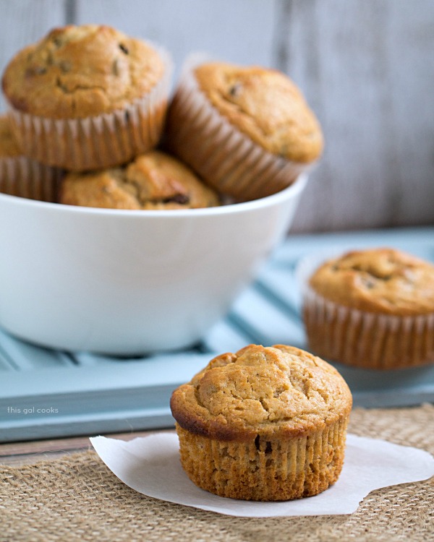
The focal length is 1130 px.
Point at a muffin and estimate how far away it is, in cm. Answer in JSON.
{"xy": [263, 424], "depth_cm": 42.4}
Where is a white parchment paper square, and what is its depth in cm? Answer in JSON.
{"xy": [342, 496], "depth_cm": 43.4}
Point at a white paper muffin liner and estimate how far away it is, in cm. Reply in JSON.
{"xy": [96, 131], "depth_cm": 53.1}
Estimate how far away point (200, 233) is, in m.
0.54
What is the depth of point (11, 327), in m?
0.57
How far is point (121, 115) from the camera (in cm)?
53.1
